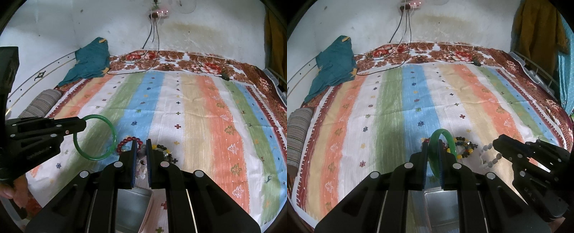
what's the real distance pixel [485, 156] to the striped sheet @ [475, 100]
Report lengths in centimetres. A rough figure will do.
Around 25 centimeters.
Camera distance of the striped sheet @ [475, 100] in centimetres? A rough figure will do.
Roughly 44 centimeters.
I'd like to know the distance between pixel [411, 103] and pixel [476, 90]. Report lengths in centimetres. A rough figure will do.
About 31 centimeters apart.
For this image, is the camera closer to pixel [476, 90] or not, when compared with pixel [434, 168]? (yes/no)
no
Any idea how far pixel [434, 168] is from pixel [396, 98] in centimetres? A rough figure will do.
37 centimeters or so.
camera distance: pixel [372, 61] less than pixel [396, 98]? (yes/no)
no
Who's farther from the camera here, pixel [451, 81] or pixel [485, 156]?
Pixel [451, 81], I'd say.
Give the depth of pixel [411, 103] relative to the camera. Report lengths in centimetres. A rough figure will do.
Approximately 41 centimeters.
